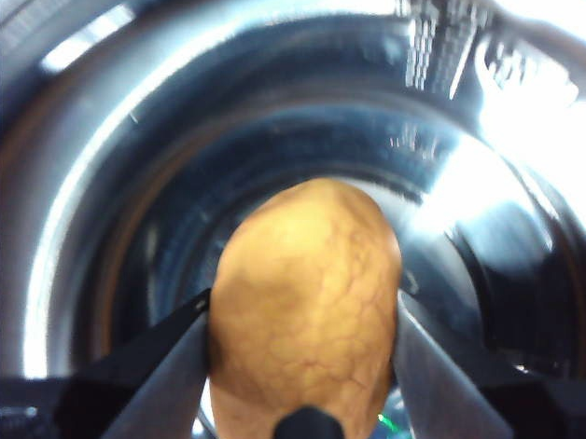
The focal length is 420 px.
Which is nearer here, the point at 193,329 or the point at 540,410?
the point at 540,410

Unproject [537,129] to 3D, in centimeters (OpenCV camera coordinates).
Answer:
(7.3, -2.7, 12.5)

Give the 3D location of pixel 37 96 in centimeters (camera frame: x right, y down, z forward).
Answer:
(-8.2, -4.0, 13.7)

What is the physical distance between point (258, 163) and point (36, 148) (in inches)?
3.12

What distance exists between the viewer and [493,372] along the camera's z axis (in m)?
0.083

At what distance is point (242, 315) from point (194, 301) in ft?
0.074

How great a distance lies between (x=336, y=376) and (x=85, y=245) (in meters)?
0.120

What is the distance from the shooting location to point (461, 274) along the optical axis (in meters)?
0.176

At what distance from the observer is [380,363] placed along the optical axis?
0.105 metres

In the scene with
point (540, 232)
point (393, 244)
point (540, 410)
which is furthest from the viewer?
point (540, 232)

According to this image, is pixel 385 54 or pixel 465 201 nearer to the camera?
pixel 385 54

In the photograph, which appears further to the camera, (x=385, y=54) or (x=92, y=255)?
(x=92, y=255)

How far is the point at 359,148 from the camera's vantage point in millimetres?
170

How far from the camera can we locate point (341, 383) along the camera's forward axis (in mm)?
95

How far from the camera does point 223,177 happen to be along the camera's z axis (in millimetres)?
181

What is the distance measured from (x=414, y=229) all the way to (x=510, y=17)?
0.094 meters

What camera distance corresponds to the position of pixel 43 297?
163 mm

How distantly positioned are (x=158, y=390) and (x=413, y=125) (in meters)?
0.121

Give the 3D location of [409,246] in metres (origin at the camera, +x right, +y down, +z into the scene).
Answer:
(0.051, 0.012, 0.183)

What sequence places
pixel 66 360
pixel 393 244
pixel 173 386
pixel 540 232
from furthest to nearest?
pixel 66 360 → pixel 540 232 → pixel 393 244 → pixel 173 386

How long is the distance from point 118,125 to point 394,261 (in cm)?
11.0

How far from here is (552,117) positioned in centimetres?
11.9

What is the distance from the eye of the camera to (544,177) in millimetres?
133
